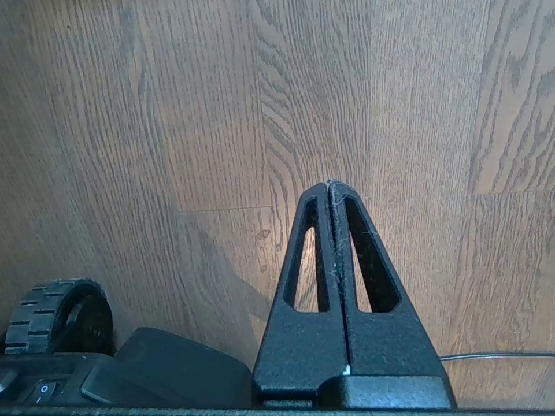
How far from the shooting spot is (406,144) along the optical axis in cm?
43.4

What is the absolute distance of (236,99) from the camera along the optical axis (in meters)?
0.431

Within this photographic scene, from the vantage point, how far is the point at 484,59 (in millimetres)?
392

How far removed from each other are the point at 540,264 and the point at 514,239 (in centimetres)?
5.9

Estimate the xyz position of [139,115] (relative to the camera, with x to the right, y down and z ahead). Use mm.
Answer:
(-161, -108, 447)

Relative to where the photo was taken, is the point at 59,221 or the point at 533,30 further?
the point at 59,221

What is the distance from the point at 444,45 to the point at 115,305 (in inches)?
21.80

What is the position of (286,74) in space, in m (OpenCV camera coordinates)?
(0.010, -0.149, 0.415)

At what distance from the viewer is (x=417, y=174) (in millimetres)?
446

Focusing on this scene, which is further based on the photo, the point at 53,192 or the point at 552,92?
the point at 53,192

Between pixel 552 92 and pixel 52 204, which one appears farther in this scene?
pixel 52 204

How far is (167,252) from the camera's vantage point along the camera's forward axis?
51.9 cm

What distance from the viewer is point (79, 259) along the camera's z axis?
0.534 meters

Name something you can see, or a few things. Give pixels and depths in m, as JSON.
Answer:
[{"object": "black wheel", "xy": [58, 318], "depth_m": 0.448}]

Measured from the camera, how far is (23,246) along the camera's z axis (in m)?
0.531

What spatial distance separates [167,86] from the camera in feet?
1.417

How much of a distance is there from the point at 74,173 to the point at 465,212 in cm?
49.8

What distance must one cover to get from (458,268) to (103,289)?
502 mm
